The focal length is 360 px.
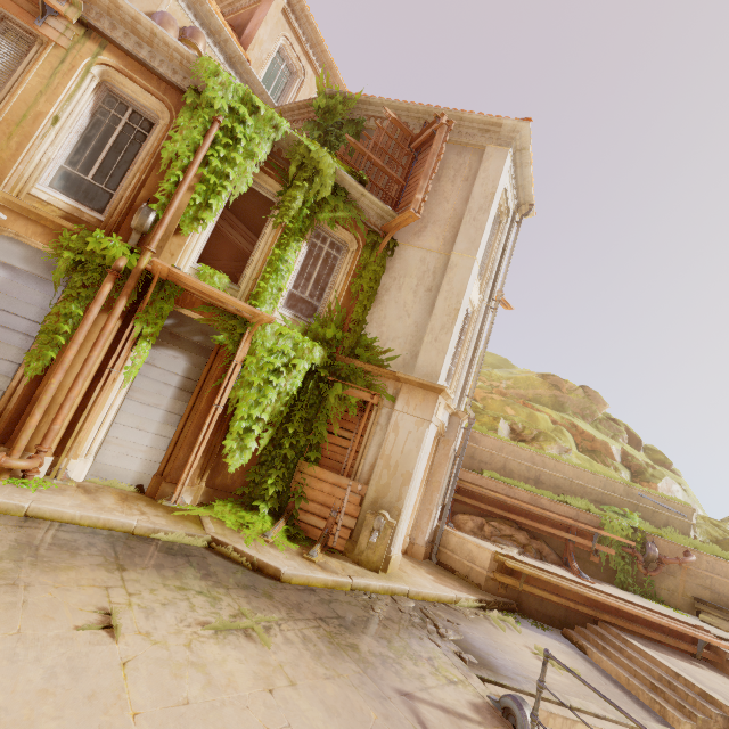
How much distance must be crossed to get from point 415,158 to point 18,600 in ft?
41.7

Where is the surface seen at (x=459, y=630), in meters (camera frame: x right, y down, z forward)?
(1.85, 5.18, 7.10)

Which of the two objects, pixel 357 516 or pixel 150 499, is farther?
pixel 357 516

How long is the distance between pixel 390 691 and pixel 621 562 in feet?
36.4

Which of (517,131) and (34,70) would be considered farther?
(517,131)

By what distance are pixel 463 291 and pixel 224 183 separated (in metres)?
6.45

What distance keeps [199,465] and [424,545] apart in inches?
264

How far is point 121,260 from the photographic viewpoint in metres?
6.97

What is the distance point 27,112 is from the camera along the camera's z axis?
6.82 metres

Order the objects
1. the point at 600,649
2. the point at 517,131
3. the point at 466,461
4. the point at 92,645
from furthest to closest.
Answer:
the point at 466,461
the point at 517,131
the point at 600,649
the point at 92,645

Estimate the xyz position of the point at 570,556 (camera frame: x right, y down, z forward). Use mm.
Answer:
(6641, 6199, 11773)

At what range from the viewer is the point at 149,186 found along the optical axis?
24.7 feet

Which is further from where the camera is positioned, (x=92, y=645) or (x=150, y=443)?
(x=150, y=443)

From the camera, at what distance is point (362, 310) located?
10180 millimetres

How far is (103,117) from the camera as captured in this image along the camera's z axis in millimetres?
7785

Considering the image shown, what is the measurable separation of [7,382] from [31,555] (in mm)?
3880

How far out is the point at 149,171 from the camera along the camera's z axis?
7.83 m

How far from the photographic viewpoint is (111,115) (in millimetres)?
7852

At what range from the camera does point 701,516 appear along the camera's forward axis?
18984 mm

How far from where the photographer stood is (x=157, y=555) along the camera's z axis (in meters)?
5.74

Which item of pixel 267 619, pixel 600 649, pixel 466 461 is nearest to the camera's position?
pixel 267 619

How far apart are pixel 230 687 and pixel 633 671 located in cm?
843

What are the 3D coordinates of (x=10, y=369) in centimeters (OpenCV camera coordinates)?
(-660, 10, 680)
